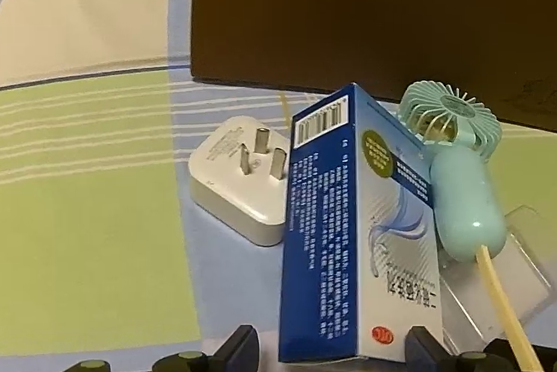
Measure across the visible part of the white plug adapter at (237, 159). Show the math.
Real span ≈ 5.9 cm
Edges: (234, 230), (240, 116)
Apparent span = √((240 - 234)² + (230 - 116)²) = 114 px
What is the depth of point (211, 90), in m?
0.26
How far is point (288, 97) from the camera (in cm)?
27.3
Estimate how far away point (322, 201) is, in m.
0.18
